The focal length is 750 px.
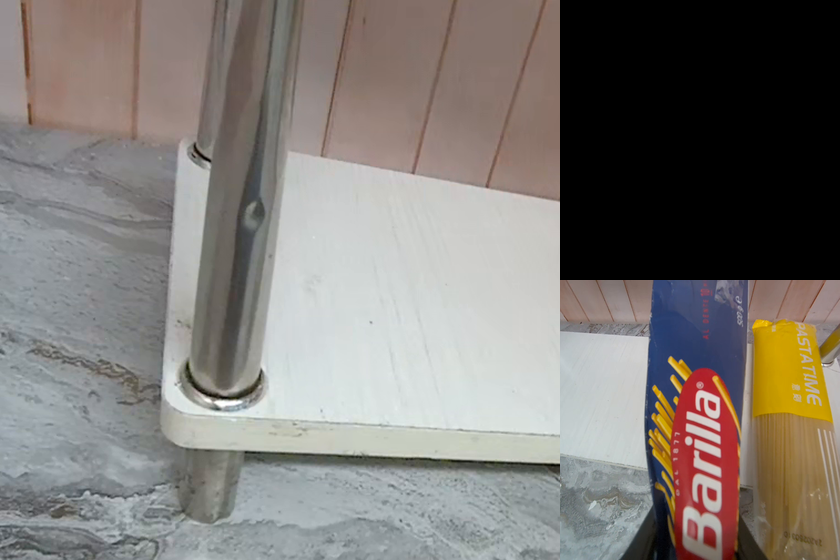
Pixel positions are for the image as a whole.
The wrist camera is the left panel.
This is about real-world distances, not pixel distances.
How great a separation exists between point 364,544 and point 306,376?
0.078 m

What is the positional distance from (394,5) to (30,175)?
0.881 feet

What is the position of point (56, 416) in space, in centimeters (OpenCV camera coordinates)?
(-9.2, 5.7, 34.8)

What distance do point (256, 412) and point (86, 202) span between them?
0.247 m

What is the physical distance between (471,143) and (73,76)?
29.6 centimetres

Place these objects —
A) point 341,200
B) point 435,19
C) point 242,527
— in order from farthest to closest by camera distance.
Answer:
point 435,19 → point 341,200 → point 242,527

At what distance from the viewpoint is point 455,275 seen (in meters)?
0.366

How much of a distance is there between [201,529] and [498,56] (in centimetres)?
43.2

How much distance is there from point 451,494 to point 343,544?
0.061 meters

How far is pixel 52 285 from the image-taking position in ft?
1.366

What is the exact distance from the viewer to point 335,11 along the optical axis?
0.561 m

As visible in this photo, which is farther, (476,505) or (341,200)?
(341,200)

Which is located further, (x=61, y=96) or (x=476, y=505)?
(x=61, y=96)

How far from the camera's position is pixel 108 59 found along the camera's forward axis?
0.565 meters

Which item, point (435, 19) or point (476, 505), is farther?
point (435, 19)

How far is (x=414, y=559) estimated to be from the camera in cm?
30.7

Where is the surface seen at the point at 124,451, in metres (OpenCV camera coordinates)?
(-0.063, 0.070, 0.336)

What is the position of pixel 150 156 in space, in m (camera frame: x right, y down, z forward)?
(-0.078, -0.072, 0.538)

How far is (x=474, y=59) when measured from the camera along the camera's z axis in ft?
1.924

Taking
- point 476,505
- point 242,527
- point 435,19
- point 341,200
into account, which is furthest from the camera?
point 435,19

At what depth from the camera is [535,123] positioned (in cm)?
61.9

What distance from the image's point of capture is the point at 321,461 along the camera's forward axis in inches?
13.57

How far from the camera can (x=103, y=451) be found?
0.335m
